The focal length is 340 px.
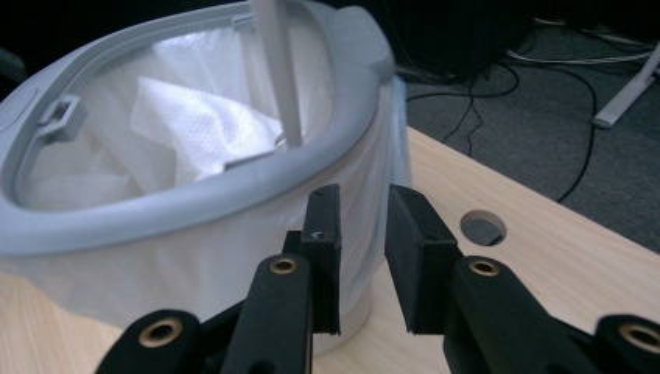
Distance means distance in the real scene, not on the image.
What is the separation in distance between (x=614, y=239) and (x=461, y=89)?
1.478 meters

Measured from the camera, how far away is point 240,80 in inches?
10.01

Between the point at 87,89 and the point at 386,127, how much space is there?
0.635 feet

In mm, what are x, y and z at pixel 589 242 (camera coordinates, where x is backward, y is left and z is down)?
(-356, -277, 57)

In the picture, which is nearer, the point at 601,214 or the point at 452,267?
the point at 452,267

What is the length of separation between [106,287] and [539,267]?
37.3 cm

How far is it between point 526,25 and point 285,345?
2.302 meters

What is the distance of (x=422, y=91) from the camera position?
5.587 feet

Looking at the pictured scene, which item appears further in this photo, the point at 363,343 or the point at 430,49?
the point at 430,49

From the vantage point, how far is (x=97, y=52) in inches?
8.74

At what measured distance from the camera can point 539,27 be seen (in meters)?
1.984

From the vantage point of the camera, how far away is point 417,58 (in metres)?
1.666

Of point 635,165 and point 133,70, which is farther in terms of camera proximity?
point 635,165

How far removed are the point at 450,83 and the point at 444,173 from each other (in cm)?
142.8

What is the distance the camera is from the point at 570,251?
0.351 metres

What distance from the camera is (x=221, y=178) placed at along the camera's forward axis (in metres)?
0.128

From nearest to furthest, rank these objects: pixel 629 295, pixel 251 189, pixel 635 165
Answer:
pixel 251 189 < pixel 629 295 < pixel 635 165

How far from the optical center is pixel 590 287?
325 millimetres

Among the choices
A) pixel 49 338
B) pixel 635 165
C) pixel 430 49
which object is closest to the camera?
pixel 49 338

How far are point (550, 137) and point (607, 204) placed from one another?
36.2cm

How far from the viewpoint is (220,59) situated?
0.816 feet

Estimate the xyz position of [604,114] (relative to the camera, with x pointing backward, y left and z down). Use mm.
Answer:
(-1385, -1141, -305)

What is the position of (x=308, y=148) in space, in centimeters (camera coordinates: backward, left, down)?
(-13.2, 0.8, -1.5)
